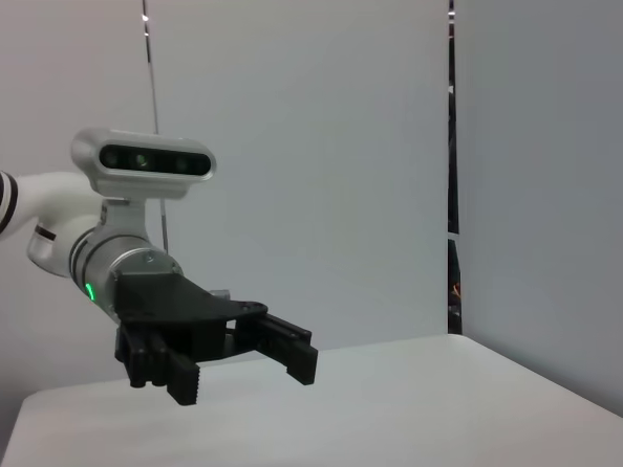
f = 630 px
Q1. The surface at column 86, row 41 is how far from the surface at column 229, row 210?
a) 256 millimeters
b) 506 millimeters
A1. a

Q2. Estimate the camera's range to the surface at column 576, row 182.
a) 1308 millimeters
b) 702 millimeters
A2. b

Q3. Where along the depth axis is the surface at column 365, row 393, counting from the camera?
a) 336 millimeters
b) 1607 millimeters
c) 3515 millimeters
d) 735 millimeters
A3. d

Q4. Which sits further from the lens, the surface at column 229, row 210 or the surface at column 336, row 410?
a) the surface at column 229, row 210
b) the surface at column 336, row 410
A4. a

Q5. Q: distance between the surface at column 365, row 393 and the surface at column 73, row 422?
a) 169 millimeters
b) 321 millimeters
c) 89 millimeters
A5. b

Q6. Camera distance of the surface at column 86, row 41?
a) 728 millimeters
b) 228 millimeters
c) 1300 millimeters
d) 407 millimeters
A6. a

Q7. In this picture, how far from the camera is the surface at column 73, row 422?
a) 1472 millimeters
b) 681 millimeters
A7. b

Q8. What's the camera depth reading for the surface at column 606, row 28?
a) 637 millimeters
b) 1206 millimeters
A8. a

